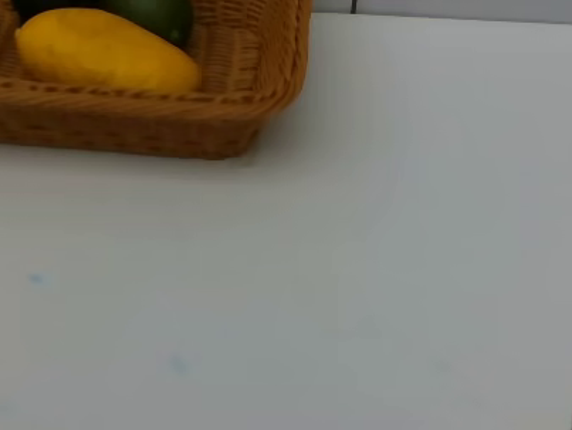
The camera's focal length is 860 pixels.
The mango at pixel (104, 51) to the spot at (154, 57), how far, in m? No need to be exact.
0.03 m
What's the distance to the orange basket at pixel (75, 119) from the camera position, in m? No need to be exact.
0.53 m
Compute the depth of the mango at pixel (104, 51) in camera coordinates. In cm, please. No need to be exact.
53 cm
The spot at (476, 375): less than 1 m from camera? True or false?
true
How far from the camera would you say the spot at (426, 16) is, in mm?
702 mm
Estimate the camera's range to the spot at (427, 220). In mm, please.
538 mm
